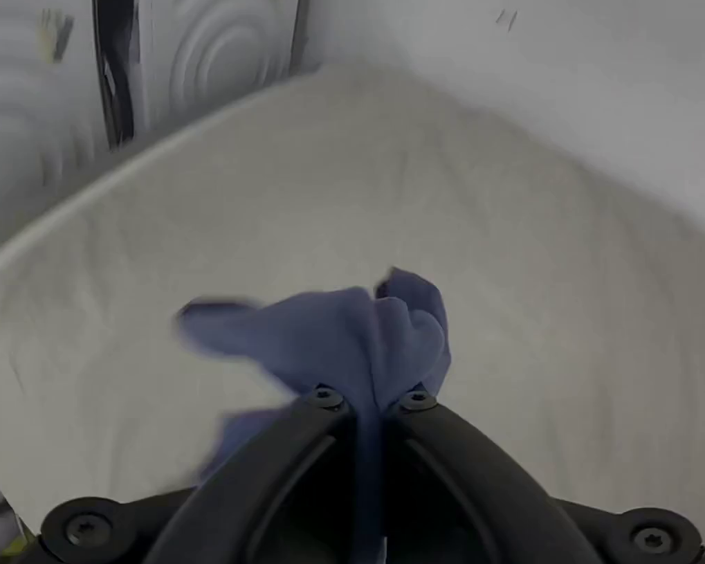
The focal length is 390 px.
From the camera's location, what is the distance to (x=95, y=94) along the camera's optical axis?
1.975 ft

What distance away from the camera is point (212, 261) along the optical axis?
48.5 centimetres

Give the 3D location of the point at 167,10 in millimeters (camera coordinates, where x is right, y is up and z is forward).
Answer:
(-394, 527, 610)

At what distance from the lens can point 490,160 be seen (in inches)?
30.38

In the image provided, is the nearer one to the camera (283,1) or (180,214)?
(180,214)

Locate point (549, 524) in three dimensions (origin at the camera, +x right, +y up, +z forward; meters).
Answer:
(0.030, -0.041, 0.052)

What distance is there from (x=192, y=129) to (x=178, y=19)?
0.27m

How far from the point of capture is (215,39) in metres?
0.78

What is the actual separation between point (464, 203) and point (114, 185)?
58.0cm

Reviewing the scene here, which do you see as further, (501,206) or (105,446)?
(501,206)

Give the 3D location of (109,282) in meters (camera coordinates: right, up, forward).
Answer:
(-0.300, -0.013, 0.435)

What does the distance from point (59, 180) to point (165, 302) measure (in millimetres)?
398

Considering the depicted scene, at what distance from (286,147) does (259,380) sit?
431 mm

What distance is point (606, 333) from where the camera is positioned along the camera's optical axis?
0.51 metres

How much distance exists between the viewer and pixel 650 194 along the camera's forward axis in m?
0.89

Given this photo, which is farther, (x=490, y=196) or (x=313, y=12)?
(x=313, y=12)

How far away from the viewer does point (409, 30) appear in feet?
3.16

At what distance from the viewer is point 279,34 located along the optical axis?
0.96m

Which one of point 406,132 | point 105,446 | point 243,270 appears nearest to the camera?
point 105,446

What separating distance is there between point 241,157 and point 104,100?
1.167ft

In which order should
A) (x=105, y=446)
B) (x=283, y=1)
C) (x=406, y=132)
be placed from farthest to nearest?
(x=283, y=1), (x=406, y=132), (x=105, y=446)

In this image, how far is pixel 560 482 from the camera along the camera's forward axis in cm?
36.8

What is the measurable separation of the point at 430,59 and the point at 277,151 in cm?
64.2
